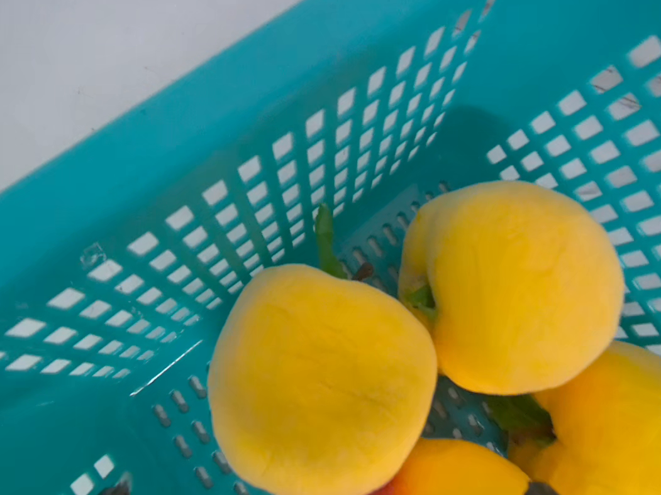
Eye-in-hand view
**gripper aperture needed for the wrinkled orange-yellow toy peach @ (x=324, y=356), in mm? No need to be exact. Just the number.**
63

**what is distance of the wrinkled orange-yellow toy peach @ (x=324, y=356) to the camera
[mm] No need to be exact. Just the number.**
117

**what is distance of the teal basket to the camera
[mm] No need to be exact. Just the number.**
143

